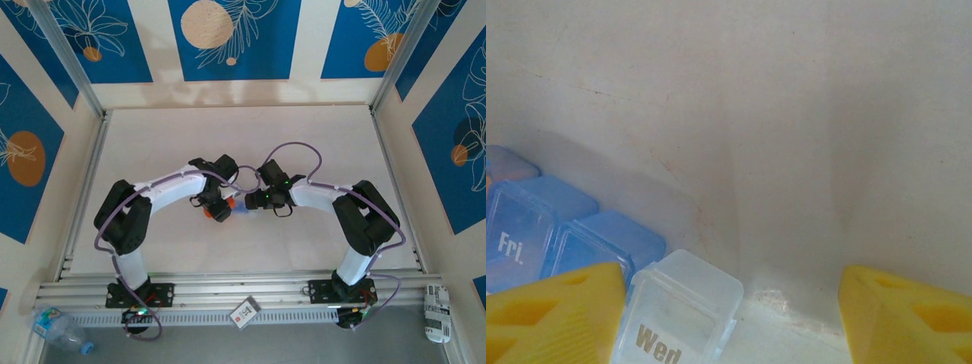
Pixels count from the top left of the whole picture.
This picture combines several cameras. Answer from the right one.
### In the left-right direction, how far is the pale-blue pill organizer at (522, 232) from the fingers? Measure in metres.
Roughly 0.066 metres left for the pale-blue pill organizer at (522, 232).

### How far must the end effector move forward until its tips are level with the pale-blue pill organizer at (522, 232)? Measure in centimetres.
Roughly 1.5 centimetres.

